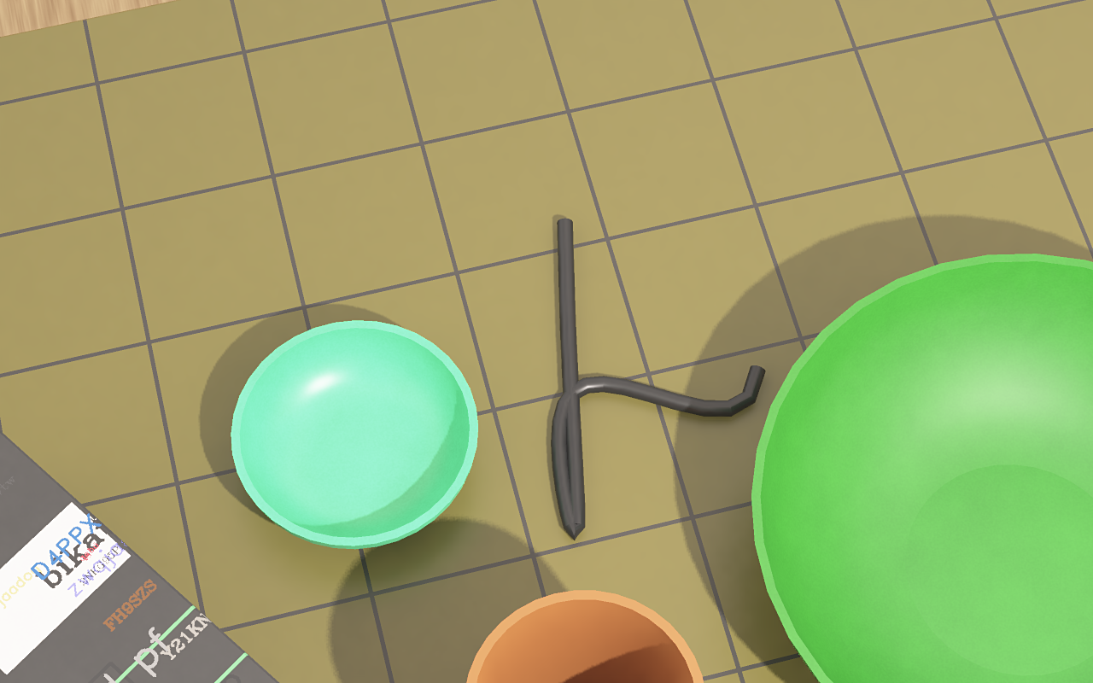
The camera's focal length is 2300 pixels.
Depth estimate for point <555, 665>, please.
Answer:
759 millimetres
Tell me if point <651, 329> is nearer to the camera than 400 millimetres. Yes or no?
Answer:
no
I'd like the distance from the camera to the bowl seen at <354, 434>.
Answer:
823 millimetres
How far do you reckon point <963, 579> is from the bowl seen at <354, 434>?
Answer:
220 millimetres
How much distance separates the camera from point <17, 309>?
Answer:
850 millimetres
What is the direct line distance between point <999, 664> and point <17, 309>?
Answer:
376 millimetres
